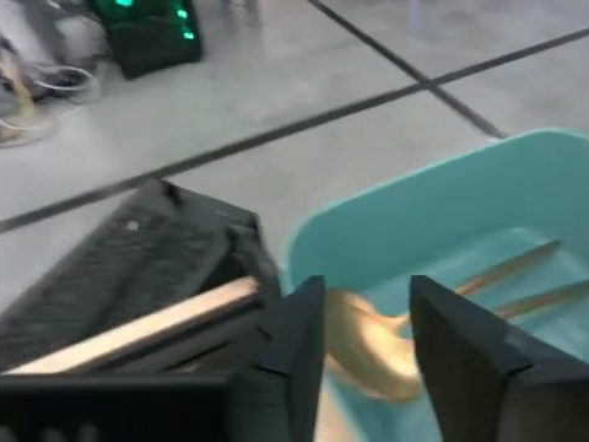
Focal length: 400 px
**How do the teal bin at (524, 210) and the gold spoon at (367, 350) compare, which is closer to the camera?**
gold spoon

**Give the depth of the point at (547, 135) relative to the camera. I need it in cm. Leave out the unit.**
22.6

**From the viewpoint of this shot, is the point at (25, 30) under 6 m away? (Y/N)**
Y

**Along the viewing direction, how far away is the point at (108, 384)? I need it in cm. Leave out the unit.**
3.7

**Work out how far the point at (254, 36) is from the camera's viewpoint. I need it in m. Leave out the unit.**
2.452

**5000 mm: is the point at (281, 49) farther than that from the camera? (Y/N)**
N

